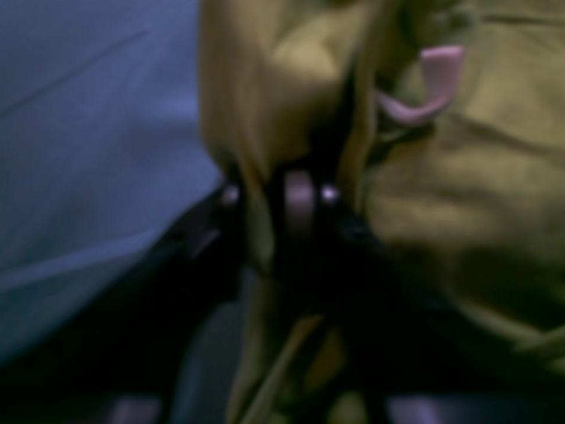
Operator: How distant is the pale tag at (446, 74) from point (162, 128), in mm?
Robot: ~158 mm
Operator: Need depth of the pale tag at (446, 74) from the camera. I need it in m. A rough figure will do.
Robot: Approximately 0.16 m.
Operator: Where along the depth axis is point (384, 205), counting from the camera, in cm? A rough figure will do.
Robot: Depth: 15 cm.
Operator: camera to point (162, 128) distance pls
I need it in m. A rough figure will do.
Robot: Depth: 0.19 m.
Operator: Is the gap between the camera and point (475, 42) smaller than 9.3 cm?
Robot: No.
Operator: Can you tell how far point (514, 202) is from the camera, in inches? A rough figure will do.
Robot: Approximately 6 in.
